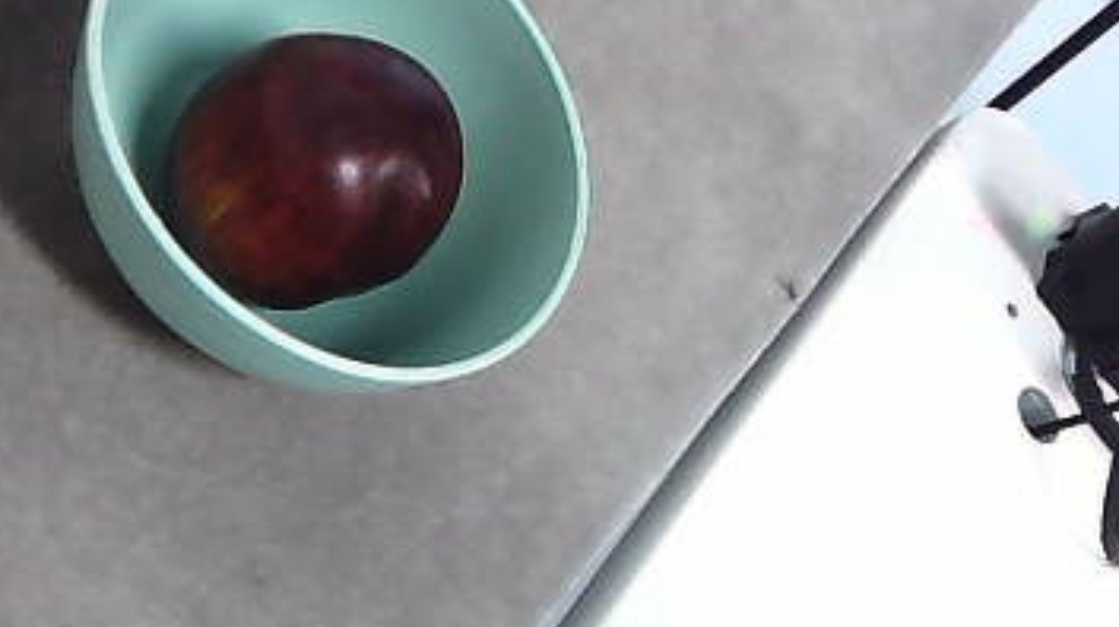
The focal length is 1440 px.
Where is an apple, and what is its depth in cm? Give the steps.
Position in the image: (318, 150)
Opposite edges: (172, 172), (461, 172)
Span in the image = 461 - 172 = 289 px
Actual span ≈ 6.3 cm
Distance from the camera = focal length · actual span / span in the image = 1440 · 6.3 / 289 = 31.4 cm
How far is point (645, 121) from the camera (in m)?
0.432
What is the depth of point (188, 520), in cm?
31.8
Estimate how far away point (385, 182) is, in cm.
30.0
